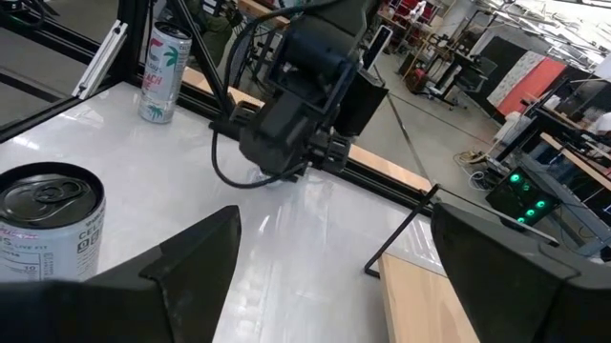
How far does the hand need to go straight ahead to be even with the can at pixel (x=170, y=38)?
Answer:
15 in
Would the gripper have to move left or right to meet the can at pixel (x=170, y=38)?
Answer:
left
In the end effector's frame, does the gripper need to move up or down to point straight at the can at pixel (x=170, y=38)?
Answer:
up
